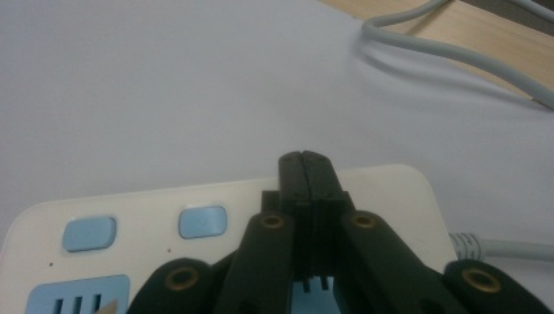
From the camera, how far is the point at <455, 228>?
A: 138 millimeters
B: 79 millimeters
A: 138 millimeters
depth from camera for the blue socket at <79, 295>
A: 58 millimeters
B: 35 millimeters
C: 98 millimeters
C: 98 millimeters
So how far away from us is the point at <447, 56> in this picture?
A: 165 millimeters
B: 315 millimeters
A: 165 millimeters
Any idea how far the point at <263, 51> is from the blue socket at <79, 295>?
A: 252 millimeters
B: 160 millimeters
B: 160 millimeters
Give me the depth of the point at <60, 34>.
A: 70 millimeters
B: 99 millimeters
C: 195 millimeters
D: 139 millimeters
C: 195 millimeters
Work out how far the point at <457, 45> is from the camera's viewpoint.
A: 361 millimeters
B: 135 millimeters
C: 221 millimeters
C: 221 millimeters
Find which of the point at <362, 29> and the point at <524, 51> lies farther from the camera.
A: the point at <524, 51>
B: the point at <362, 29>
A: the point at <524, 51>
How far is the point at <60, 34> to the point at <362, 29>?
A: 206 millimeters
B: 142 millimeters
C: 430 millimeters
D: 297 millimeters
A: 206 millimeters
